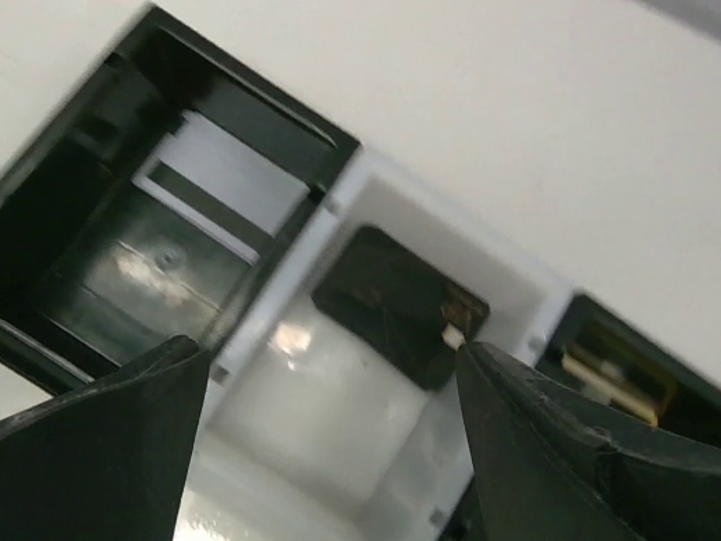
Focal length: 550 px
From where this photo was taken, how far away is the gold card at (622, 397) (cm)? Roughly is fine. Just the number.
27

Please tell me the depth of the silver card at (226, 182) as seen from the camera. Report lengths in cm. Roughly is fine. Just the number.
32

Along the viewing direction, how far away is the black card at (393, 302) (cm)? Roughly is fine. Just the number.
31

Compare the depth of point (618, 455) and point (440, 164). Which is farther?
point (440, 164)

